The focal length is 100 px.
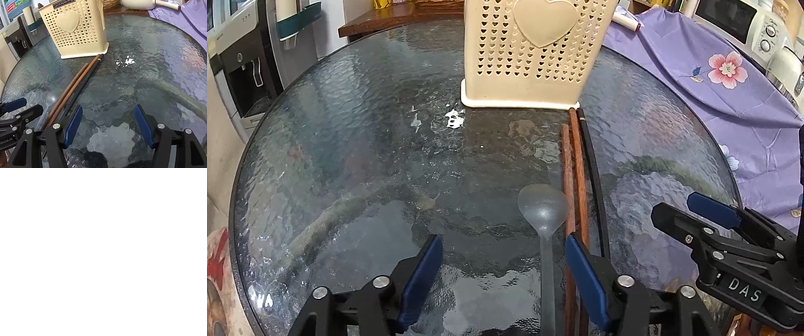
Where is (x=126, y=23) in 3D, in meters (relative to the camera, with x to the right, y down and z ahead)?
(0.100, -0.264, 0.376)

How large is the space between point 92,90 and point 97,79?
0.084 feet

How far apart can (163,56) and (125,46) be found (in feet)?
0.333

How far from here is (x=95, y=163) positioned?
0.099 metres

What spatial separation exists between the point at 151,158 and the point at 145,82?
0.122 m

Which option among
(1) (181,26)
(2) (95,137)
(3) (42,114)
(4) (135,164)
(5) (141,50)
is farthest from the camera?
(1) (181,26)

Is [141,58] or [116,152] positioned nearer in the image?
[116,152]

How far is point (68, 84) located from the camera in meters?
0.184

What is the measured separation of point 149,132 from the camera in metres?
0.069

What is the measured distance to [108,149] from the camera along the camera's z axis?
110mm

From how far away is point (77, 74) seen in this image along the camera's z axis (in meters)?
0.197

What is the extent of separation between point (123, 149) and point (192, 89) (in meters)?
0.156

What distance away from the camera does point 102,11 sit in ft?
0.595

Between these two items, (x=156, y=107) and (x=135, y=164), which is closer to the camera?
(x=135, y=164)

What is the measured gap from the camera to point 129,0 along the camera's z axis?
0.494m

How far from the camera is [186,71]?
0.519 feet

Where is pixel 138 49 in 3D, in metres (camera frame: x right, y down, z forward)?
(0.087, -0.087, 0.231)

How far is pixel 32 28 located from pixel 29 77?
2.227ft

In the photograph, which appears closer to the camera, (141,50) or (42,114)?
(42,114)

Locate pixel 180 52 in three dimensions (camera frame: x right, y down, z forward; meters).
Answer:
(0.200, -0.080, 0.198)

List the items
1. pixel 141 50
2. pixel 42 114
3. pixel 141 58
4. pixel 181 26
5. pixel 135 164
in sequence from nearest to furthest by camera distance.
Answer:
pixel 135 164
pixel 42 114
pixel 141 58
pixel 141 50
pixel 181 26

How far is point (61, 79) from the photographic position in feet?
0.695

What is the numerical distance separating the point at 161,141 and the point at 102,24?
226 mm
